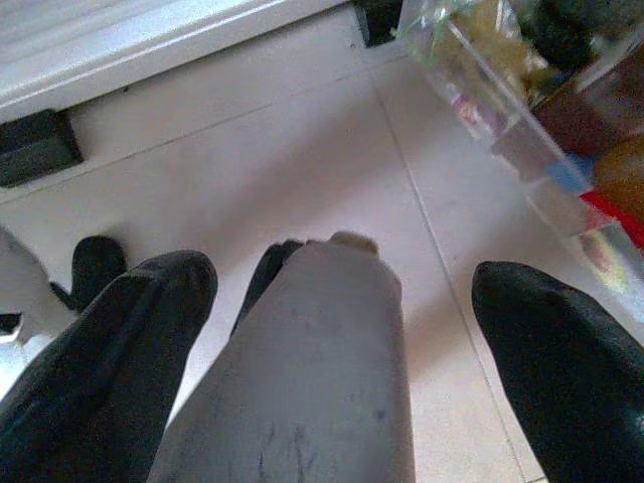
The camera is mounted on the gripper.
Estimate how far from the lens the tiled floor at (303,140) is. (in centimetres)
57.2 cm, roughly.

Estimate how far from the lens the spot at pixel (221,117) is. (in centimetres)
56.9 cm, roughly.

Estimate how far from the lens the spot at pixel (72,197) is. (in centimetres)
56.8 cm, roughly.

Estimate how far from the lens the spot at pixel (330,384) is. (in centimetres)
10.0 cm, roughly.

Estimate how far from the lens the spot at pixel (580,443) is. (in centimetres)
6.7 cm, roughly.

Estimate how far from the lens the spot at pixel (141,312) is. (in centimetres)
6.9 cm, roughly.

